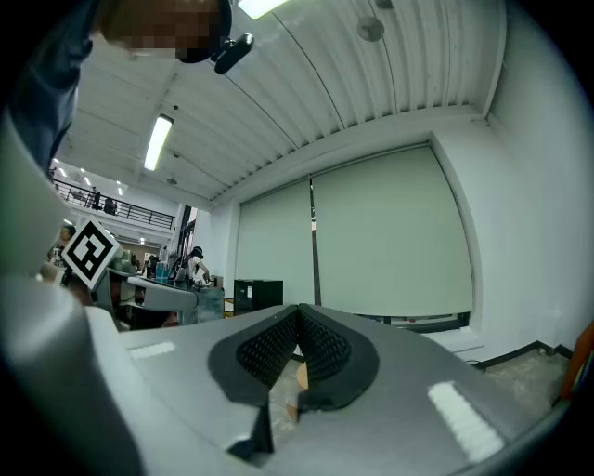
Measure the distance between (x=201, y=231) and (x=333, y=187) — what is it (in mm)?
3559

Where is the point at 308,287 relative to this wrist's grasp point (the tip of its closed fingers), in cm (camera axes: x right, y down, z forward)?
(11.5, 61.2, 160.8)

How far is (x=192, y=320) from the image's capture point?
1680 millimetres

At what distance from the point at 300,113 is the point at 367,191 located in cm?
120.5

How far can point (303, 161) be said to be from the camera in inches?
71.38

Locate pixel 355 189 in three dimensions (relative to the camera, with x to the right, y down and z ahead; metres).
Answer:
(0.676, -0.568, 1.619)

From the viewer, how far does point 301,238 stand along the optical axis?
1.908 meters

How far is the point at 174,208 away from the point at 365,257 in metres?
8.625

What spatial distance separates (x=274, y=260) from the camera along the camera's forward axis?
6.830 ft

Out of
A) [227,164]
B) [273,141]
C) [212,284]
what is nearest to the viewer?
[273,141]

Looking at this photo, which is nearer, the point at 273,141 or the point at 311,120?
the point at 311,120

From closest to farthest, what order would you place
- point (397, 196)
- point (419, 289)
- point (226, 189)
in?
point (419, 289), point (397, 196), point (226, 189)

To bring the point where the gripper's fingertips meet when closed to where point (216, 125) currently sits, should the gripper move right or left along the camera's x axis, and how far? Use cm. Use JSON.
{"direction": "left", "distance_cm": 104.1}

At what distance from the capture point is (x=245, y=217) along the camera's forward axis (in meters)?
2.680

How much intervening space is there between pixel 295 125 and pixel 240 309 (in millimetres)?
2177

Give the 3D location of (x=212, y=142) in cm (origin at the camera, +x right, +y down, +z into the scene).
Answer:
(-124.8, -131.3, 158.6)

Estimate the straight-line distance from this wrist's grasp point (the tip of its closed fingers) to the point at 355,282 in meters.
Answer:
1.545

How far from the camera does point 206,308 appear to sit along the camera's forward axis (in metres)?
1.929

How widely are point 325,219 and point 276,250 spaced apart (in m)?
0.870

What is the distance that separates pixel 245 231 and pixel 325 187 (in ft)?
5.518

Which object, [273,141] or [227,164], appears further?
[227,164]

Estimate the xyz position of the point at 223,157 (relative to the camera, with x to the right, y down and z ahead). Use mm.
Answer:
(-1223, -1237, 1906)

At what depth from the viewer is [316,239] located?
1809mm

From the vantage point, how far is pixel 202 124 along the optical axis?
4.166 ft

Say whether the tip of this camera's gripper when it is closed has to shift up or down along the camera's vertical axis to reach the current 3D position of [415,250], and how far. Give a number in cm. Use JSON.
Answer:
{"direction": "down", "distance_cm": 9.8}

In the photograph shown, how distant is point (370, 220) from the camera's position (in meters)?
1.462

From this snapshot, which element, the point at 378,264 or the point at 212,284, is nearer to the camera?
the point at 378,264
